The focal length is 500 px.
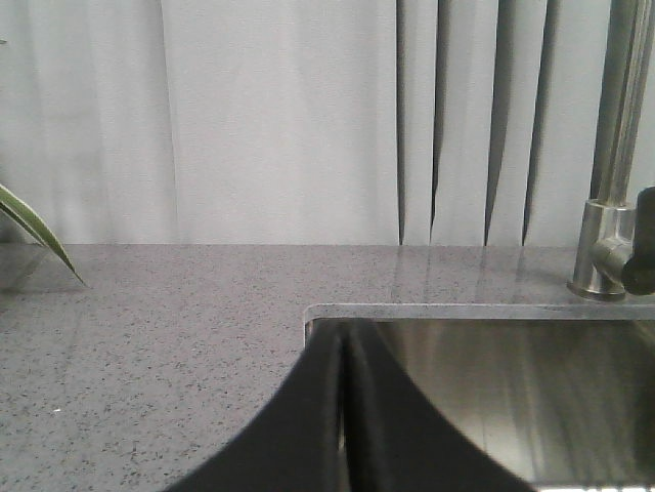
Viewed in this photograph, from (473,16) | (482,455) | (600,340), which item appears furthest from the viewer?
(473,16)

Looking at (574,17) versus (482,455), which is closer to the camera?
(482,455)

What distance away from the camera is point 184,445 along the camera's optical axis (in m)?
0.294

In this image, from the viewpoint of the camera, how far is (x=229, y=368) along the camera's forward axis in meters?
0.370

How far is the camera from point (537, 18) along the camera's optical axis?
56.3 cm

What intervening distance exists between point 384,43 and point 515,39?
14.6 centimetres

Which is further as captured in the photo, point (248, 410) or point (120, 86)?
point (120, 86)

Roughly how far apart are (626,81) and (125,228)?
21.68 inches

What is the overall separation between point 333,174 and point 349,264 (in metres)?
0.116

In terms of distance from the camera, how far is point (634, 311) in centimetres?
48.9

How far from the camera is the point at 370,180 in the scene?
2.017ft

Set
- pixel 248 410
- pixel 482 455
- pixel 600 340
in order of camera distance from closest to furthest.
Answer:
1. pixel 482 455
2. pixel 248 410
3. pixel 600 340

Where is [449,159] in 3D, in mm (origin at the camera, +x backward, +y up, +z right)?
(-609, 79, 160)

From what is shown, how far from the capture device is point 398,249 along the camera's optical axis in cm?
62.2

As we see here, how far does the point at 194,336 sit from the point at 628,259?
37.2 cm

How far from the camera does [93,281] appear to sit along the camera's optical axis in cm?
51.8

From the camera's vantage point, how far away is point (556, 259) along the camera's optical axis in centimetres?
59.7

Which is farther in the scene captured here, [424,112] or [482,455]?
[424,112]

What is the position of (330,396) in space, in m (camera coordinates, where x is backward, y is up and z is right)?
(-0.084, -0.028, 0.002)

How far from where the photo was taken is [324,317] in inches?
18.86

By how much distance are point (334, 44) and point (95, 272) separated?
14.16 inches

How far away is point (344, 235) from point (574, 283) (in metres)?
0.259

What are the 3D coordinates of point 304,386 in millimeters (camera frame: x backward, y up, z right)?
(-86, -27, -2)
